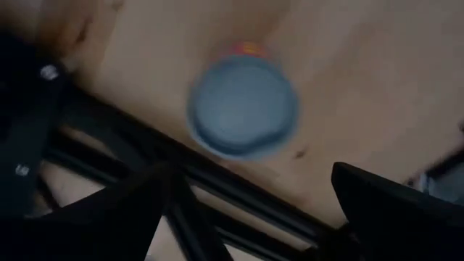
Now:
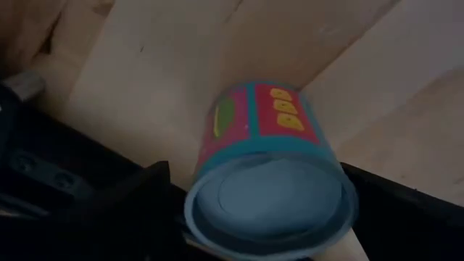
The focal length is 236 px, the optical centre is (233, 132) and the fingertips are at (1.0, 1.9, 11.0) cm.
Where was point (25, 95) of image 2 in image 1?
[70, 68]
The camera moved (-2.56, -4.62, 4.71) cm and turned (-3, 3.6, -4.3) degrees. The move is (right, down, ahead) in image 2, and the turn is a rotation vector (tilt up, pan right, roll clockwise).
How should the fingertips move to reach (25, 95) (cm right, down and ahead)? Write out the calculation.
Same point in image 1: (70, 68)
Lens distortion: small
With the camera's turn undone = (70, 68) rotated by (3, -3.6, 4.3) degrees = (50, 38)
Shift in y = 38 - 95 = -57 px
Pixels from centre = 38 - 132 = -94 px
Depth = (focal length · move down - pixels from centre · move ahead) / shift = (236 · (-4.62) - (-94) · 4.71) / (-57) = (-1090.32 - (-442.74)) / (-57) = -647.58 / (-57) = 11.4 cm
Right of the camera ≈ -10.2 cm
Down from the camera ≈ -1.8 cm
Offset = (right, down, depth) - fingertips = (-10.2, -1.8, 11.4) - (1.0, 1.9, 11.0) = (-11.2, -3.7, 0.4) cm
Is that point where the fingertips would close? no
